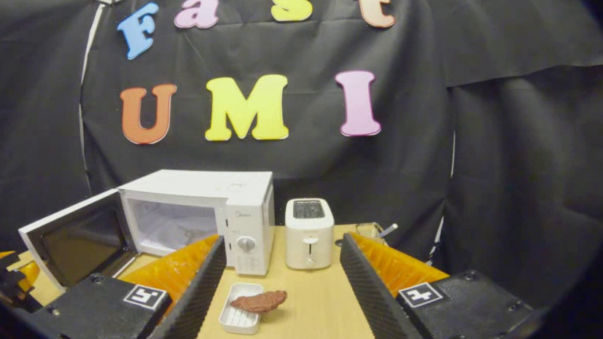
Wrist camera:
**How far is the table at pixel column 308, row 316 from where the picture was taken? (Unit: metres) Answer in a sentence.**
From the viewpoint of this photo, the table at pixel column 308, row 316 is 0.411 metres away.

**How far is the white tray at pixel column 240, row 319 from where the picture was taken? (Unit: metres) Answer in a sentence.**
From the viewpoint of this photo, the white tray at pixel column 240, row 319 is 0.372 metres away.

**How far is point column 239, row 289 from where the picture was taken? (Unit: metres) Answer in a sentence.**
From the viewpoint of this photo, point column 239, row 289 is 0.462 metres away.

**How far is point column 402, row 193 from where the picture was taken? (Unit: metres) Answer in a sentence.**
From the viewpoint of this photo, point column 402, row 193 is 0.961 metres away.

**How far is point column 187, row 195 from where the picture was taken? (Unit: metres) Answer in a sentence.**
From the viewpoint of this photo, point column 187, row 195 is 0.511 metres away.

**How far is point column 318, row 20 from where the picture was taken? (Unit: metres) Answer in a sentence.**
From the viewpoint of this photo, point column 318, row 20 is 0.847 metres away.

